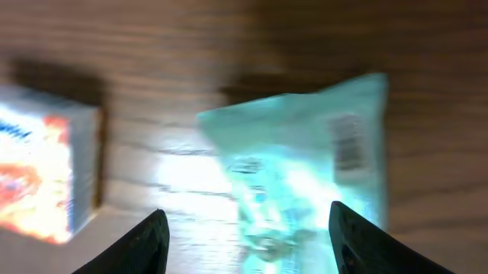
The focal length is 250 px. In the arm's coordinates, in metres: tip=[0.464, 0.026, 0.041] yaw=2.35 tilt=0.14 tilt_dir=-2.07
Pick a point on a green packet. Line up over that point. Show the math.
Green packet: at (290, 178)
Spot straight below the gripper: (243, 193)
Gap right in the image ≈ 0.022 m
Gap up in the image ≈ 0.008 m
Image right, in the arm's axes = (cos(yaw), sin(yaw)) = (cos(2.35), sin(2.35)) = (-0.703, 0.711)
Image up, in the arm's axes = (-sin(yaw), cos(yaw)) = (-0.711, -0.703)
Move = gap right · image right + gap up · image up = 0.022 · (-0.703, 0.711) + 0.008 · (-0.711, -0.703) = (-0.021, 0.010) m
Goal = tip + move = (0.464, 0.026) + (-0.021, 0.010) = (0.443, 0.036) m
Distance to move = √((-0.021)² + 0.010²) = 0.023 m
Already lined up (within 0.02 m)? 0.023 ≥ 0.02, so no
